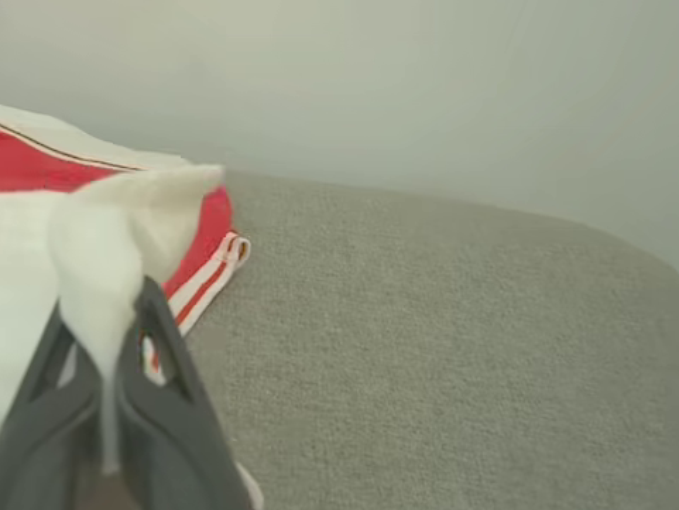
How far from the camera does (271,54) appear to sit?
1.690ft

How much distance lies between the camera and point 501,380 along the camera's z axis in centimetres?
32.4

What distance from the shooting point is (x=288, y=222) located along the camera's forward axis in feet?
1.228

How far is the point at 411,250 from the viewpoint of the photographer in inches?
15.21

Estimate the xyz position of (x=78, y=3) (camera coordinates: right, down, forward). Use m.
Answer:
(-0.183, -0.183, 0.470)

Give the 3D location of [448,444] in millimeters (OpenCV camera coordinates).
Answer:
(40, 72, 283)

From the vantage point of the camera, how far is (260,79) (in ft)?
1.721

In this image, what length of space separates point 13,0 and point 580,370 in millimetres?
426

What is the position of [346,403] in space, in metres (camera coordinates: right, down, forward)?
(0.002, 0.057, 0.280)

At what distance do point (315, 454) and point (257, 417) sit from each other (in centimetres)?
2.4

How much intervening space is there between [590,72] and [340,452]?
39.6 cm

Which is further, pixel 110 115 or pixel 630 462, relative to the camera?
pixel 110 115

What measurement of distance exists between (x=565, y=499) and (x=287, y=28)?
35.6 cm

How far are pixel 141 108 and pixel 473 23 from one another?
0.243 meters

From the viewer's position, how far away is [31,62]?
0.491 metres

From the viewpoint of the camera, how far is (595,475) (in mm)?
299

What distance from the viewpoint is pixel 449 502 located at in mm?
262

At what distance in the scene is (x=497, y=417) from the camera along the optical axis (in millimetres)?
304

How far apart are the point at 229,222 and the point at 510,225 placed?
184 millimetres
